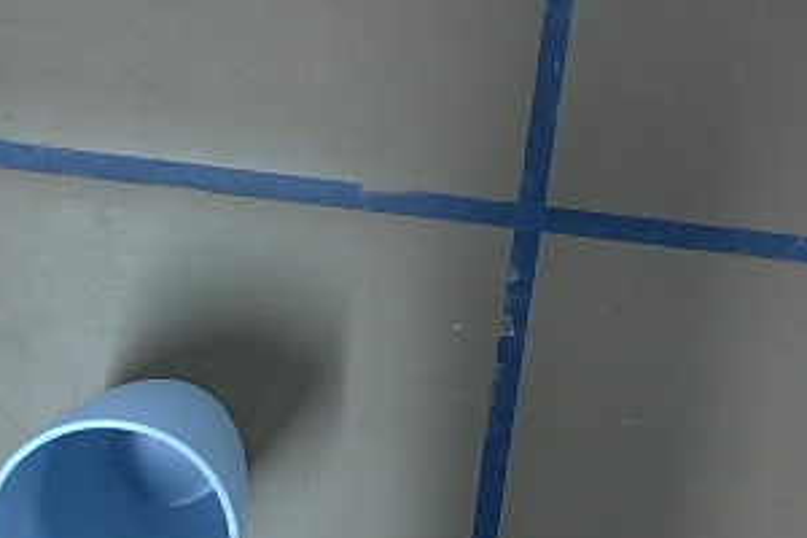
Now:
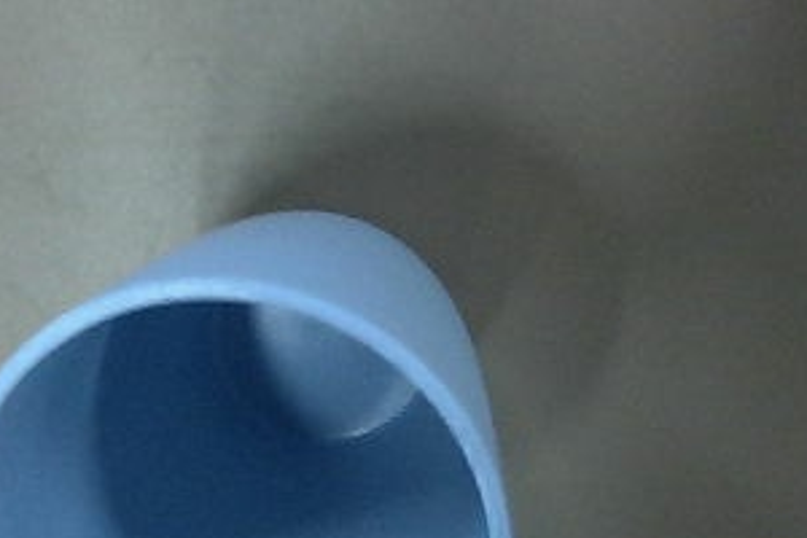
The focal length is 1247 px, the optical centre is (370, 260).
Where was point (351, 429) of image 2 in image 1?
[175, 501]
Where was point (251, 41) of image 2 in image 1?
[151, 282]
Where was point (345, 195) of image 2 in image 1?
[192, 370]
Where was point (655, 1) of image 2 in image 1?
[368, 291]
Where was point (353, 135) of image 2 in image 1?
[200, 339]
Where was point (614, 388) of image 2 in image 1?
[327, 494]
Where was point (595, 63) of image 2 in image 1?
[335, 319]
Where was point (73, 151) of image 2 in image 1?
[41, 327]
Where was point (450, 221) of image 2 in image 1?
[248, 392]
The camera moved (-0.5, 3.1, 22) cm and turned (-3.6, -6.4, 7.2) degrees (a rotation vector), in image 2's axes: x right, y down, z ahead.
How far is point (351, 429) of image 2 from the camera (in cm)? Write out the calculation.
Match in image 1: (175, 501)
Lens distortion: small
With the camera's turn undone = (175, 501) rotated by (3.6, 6.4, -7.2) degrees = (343, 432)
Parallax in x = 343 - 351 = -8 px, too small to triangulate
Estimated depth: about 27.6 cm
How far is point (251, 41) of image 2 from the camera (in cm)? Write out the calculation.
Match in image 1: (151, 282)
Lens distortion: small
With the camera's turn undone = (151, 282) rotated by (3.6, 6.4, -7.2) degrees = (292, 222)
Parallax in y = 222 - 41 = 181 px
Pixels from centre = 222 - 260 = -38 px
Depth = (focal length * move down - pixels from centre * move ahead) / parallax = (1247 * 3.1 - (-38) * 22) / 181 = (3865.7 - (-836)) / 181 = 4701.7 / 181 = 26.0 cm
